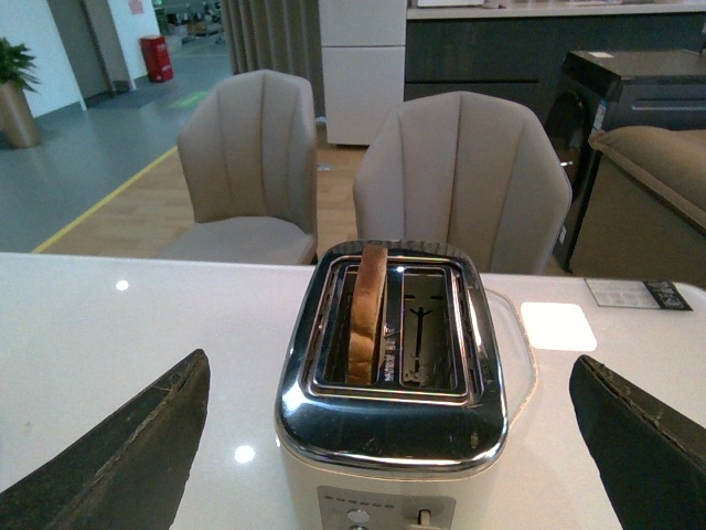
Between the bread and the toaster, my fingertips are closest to the toaster.
